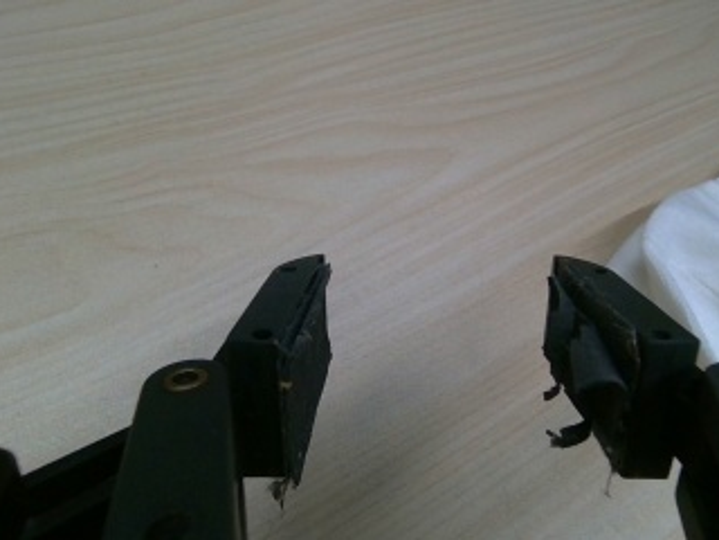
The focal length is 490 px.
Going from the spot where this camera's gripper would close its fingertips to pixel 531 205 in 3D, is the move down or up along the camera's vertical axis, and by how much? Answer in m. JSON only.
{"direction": "up", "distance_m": 0.030}

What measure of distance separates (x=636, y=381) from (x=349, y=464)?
71 millimetres

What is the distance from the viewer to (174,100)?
0.18 m

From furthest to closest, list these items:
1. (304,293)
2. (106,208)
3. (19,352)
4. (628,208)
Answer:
1. (628,208)
2. (106,208)
3. (19,352)
4. (304,293)

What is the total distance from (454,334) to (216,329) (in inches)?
2.57

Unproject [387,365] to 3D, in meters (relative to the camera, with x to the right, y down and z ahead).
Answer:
(0.008, 0.026, 0.131)

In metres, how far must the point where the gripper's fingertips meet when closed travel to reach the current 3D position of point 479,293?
0.04

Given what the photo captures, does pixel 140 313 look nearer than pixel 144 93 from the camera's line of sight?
Yes

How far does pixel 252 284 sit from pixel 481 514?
84 millimetres

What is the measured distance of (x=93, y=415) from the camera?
0.12 meters

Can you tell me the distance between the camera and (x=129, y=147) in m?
0.16

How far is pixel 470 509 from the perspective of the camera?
4.47 inches

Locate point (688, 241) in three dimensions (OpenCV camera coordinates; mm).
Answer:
(107, -9, 149)

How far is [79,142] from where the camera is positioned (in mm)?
162

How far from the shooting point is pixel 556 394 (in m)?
0.13

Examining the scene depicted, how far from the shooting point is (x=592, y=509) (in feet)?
0.38

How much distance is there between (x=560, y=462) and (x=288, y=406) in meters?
0.08

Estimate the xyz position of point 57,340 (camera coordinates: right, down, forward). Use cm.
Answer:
(-7.5, 1.8, 12.6)

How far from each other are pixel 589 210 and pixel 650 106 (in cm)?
8.3

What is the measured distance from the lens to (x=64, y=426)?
11.6cm

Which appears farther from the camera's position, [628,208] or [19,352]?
[628,208]

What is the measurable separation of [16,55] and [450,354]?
0.18 metres

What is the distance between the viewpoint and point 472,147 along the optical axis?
182 millimetres

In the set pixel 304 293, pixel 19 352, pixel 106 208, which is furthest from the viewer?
pixel 106 208

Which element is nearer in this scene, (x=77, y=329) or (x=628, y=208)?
(x=77, y=329)

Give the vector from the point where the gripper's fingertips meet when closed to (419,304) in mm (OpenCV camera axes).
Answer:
(-1, 3, 30)

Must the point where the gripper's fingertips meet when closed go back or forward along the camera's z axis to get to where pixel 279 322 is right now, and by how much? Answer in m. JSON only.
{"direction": "back", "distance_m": 0.035}
